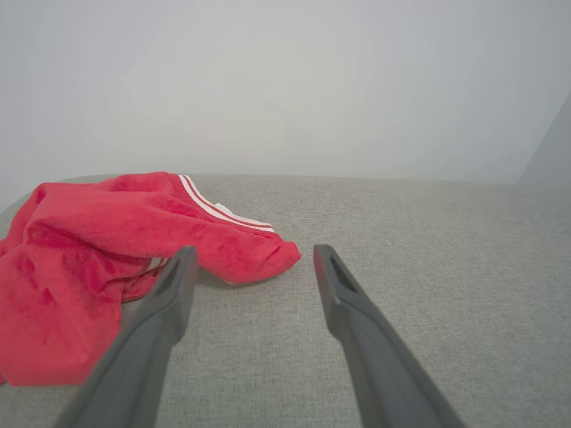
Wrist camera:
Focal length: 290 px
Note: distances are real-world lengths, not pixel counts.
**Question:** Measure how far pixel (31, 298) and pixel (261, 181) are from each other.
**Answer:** 10.8 inches

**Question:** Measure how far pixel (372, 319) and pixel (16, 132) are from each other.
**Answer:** 28.1 inches

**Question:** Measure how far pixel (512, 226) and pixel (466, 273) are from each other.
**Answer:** 4.8 inches

